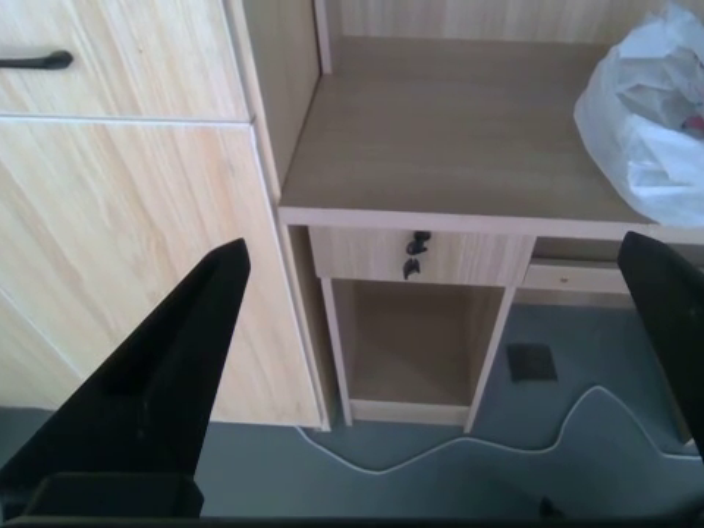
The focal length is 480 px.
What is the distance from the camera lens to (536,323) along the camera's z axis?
3.715ft

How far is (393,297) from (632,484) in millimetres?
614

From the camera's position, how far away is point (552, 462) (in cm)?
93.9

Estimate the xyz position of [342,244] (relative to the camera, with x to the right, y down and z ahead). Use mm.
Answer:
(-11, -24, 593)

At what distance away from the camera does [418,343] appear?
3.316 ft

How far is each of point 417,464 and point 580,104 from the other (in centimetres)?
72.3

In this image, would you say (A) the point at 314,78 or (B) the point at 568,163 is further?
(A) the point at 314,78

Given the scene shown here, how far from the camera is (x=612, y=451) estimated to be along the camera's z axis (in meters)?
0.948

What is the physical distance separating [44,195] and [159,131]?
17.7cm

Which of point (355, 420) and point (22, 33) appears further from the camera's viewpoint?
point (355, 420)

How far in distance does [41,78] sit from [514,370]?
97.6 centimetres

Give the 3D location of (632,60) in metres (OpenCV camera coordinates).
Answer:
(0.368, -0.266, 0.608)

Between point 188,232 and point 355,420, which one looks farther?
point 355,420

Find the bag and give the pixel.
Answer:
(681, 125)

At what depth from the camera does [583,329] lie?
3.669ft

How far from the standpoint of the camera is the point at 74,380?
880 mm

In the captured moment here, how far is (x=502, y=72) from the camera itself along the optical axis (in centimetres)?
71.9

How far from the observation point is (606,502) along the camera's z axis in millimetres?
892
